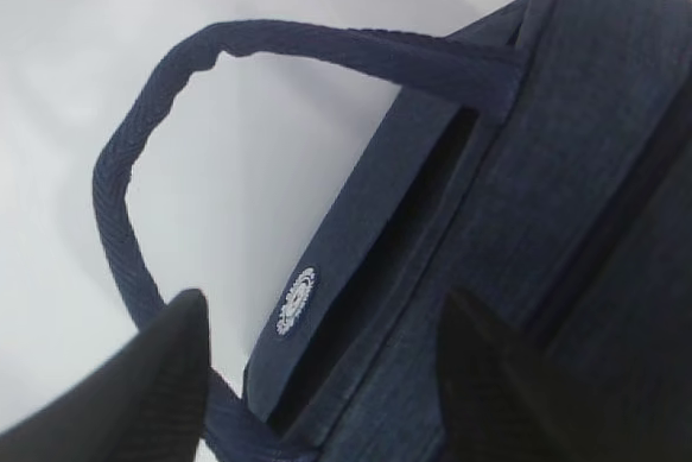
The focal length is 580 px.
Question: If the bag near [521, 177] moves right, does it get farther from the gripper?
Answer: yes

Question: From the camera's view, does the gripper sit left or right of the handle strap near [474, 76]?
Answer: left

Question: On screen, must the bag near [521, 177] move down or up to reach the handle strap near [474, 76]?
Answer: up

